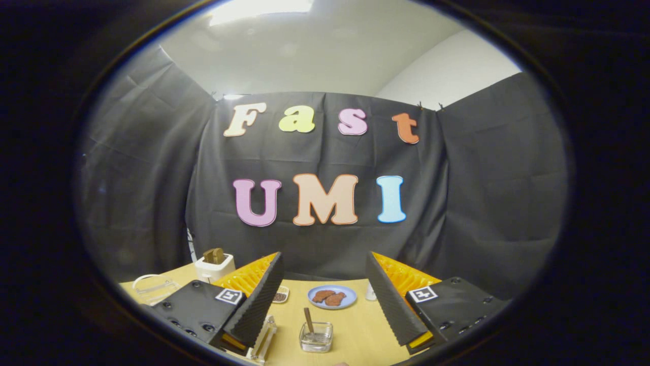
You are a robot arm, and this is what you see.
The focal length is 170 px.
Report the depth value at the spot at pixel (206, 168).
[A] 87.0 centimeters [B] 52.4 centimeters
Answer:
A
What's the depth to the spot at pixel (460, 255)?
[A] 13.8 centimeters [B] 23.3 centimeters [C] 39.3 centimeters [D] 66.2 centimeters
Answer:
D
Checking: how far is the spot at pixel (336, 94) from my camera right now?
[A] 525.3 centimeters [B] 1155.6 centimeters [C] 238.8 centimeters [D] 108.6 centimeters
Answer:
D
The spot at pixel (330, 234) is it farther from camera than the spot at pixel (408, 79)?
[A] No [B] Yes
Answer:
A
